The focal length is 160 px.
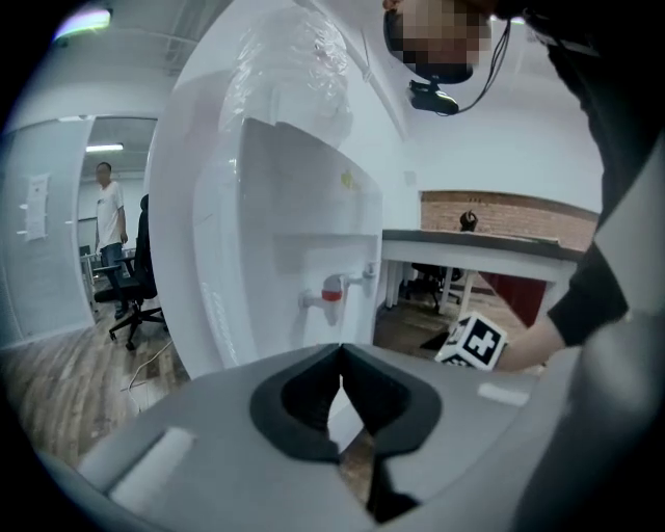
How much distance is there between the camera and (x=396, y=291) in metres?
1.56

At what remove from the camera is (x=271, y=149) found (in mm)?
102

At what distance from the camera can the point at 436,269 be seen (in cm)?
171.0

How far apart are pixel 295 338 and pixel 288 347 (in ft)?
0.06

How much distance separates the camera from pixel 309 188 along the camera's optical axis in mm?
140

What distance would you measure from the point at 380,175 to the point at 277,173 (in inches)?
47.76

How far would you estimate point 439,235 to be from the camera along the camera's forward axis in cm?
28.9

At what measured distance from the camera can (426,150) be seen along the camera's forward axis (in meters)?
1.68

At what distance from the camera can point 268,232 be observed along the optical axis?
0.12m

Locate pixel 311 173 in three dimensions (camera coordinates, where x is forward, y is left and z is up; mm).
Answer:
(138, 23, 89)

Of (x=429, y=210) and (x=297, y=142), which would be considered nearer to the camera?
(x=297, y=142)

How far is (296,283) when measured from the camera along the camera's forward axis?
6.79 inches

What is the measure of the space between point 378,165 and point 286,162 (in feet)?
3.88

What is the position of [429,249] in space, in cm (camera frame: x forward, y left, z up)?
(31.2, -20.8, 3.3)

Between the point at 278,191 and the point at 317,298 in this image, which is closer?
the point at 278,191

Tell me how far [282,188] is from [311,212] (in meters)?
0.04

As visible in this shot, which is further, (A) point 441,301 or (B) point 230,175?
(A) point 441,301

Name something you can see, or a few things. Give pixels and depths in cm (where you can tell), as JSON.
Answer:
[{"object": "red tap", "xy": [331, 295], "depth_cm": 17.6}, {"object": "person", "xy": [107, 217]}, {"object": "office chair", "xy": [129, 297]}]
